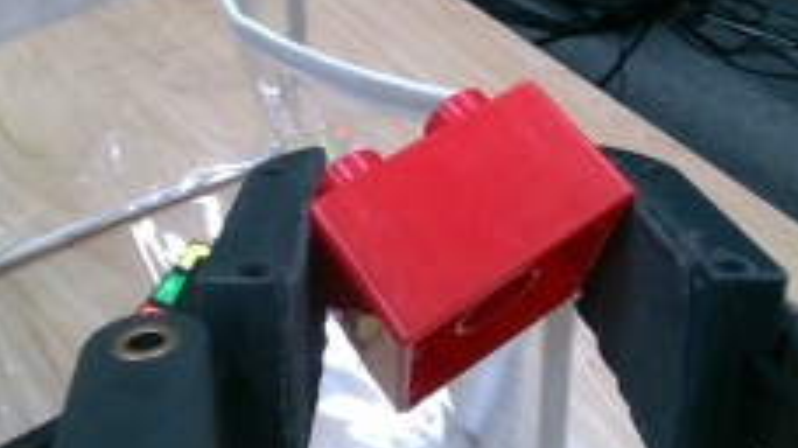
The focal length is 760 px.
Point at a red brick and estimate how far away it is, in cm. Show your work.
Pixel: (467, 225)
Opposite edges: (340, 307), (591, 140)
Span in the image = sqrt((591 - 340)**2 + (307 - 140)**2) = 301 px
Actual span ~ 3.5 cm
Distance = focal length * actual span / span in the image = 760 * 3.5 / 301 = 8.8 cm
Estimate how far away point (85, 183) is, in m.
0.426
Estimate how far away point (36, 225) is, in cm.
40.2
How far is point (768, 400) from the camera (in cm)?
6.9
